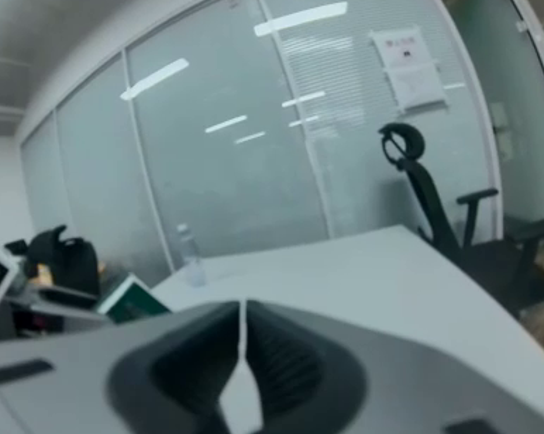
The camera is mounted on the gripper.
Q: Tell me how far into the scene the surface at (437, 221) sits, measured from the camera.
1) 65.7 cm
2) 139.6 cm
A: 1)
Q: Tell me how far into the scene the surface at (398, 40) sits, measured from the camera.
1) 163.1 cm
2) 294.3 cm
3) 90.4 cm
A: 3)
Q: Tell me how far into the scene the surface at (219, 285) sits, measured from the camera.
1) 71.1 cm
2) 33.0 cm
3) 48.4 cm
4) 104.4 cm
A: 1)
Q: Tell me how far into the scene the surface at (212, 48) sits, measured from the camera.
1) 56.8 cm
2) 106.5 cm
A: 2)
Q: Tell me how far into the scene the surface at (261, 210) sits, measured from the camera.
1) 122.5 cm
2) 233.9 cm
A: 1)
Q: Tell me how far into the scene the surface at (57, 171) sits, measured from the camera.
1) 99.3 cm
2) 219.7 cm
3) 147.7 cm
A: 3)
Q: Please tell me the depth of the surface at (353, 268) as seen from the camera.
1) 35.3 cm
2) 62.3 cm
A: 2)
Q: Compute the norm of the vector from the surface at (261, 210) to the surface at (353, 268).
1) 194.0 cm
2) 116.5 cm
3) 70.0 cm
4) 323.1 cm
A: 3)
